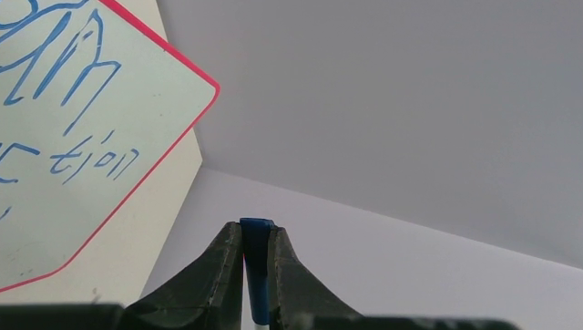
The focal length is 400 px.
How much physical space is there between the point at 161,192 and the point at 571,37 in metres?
0.670

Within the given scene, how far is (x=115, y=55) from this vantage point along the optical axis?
0.846ft

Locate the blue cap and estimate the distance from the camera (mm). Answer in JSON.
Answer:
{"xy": [255, 248], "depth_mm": 134}

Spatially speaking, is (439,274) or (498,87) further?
(439,274)

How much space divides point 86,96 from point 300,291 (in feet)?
0.791

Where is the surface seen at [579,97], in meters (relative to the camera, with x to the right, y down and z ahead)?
(0.366, -0.084, 0.523)

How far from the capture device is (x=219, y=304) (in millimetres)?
75

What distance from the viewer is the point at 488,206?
2.538ft

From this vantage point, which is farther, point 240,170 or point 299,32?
point 240,170

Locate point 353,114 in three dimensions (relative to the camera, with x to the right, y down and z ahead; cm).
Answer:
(10.4, -8.4, 67.6)

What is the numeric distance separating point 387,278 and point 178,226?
485 millimetres

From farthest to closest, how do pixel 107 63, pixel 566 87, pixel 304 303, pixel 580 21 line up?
pixel 566 87 → pixel 580 21 → pixel 107 63 → pixel 304 303

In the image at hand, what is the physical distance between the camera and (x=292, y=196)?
961 millimetres

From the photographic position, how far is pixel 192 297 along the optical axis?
0.078 metres

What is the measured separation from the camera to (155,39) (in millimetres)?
280

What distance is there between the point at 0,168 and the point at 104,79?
89 millimetres

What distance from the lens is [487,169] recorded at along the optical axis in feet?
2.250

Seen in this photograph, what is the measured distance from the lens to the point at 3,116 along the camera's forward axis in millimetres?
219
